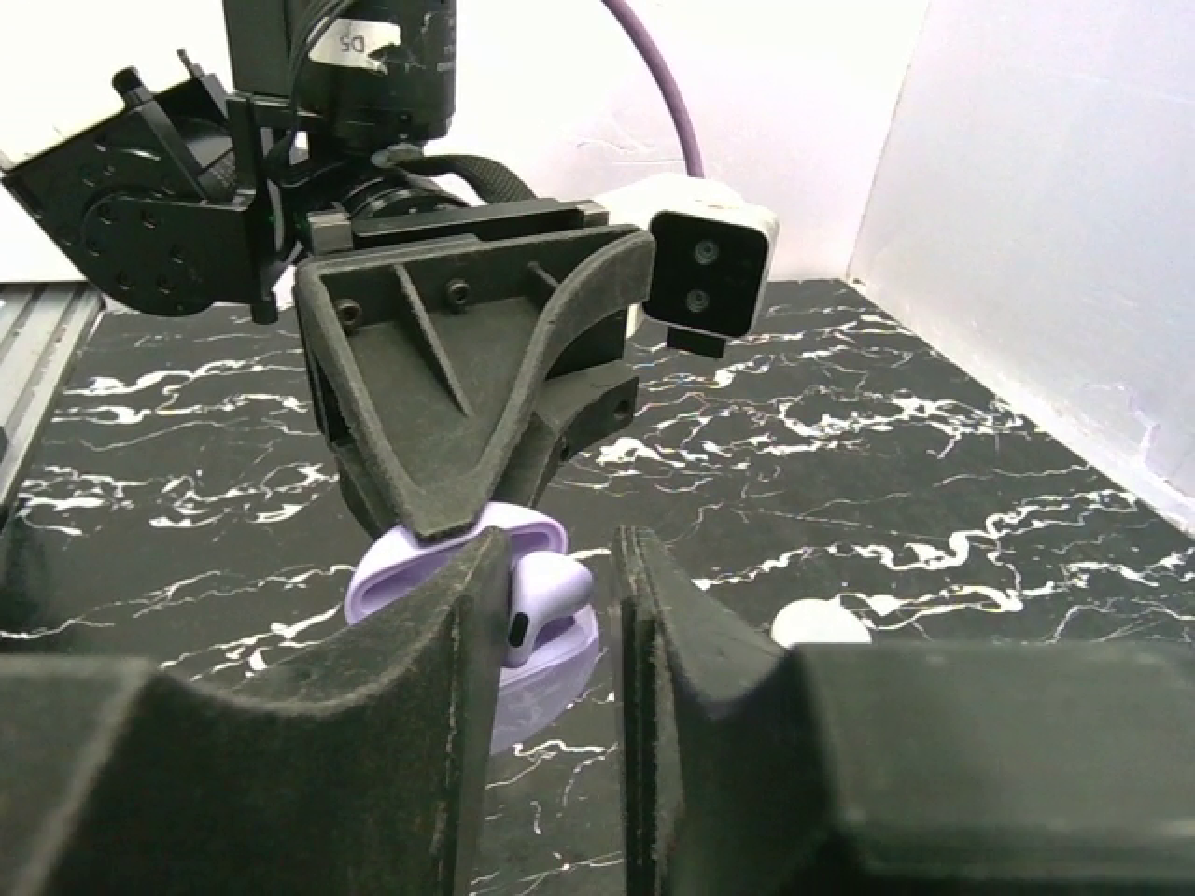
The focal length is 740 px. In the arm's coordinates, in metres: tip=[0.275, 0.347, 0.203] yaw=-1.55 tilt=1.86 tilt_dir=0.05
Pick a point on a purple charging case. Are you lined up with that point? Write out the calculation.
Purple charging case: pixel (536, 691)
Going straight down, the gripper lands at: (556, 560)
Gap right in the image ≈ -0.001 m
Gap up in the image ≈ -0.016 m
Image right, in the arm's axes = (cos(yaw), sin(yaw)) = (cos(-1.55), sin(-1.55)) = (0.021, -1.000)
Image up, in the arm's axes = (-sin(yaw), cos(yaw)) = (1.000, 0.021)
Move = gap right × image right + gap up × image up = -0.001 × (0.021, -1.000) + (-0.016) × (1.000, 0.021) = (-0.016, 0.001) m
Target = tip + move = (0.275, 0.347) + (-0.016, 0.001) = (0.259, 0.348) m
Length of the move = √((-0.016)² + 0.001²) = 0.016 m
Lined up (within 0.02 m)? 0.016 < 0.02, so yes
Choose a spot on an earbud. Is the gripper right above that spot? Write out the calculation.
Earbud: pixel (549, 583)
Going straight down, the gripper lands at: (556, 560)
Gap right in the image ≈ -0.001 m
Gap up in the image ≈ -0.006 m
Image right, in the arm's axes = (cos(yaw), sin(yaw)) = (cos(-1.55), sin(-1.55)) = (0.021, -1.000)
Image up, in the arm's axes = (-sin(yaw), cos(yaw)) = (1.000, 0.021)
Move = gap right × image right + gap up × image up = -0.001 × (0.021, -1.000) + (-0.006) × (1.000, 0.021) = (-0.006, 0.001) m
Target = tip + move = (0.275, 0.347) + (-0.006, 0.001) = (0.269, 0.348) m
Length of the move = √((-0.006)² + 0.001²) = 0.006 m
Lined up (within 0.02 m)? 0.006 < 0.02, so yes
